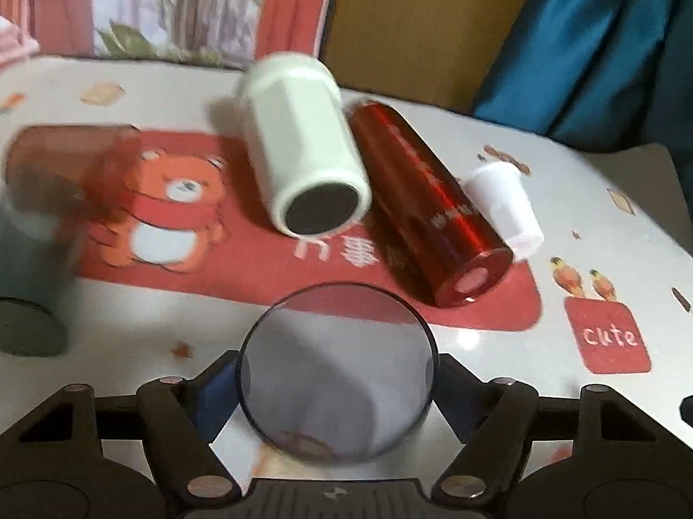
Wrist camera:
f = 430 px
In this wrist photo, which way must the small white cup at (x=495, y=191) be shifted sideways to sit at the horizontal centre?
Left.
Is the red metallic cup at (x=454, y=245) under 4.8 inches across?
Yes.
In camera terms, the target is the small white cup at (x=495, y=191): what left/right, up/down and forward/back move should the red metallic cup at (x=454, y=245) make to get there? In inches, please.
Right: 2.0 inches, up: 1.8 inches, forward: 2.1 inches.
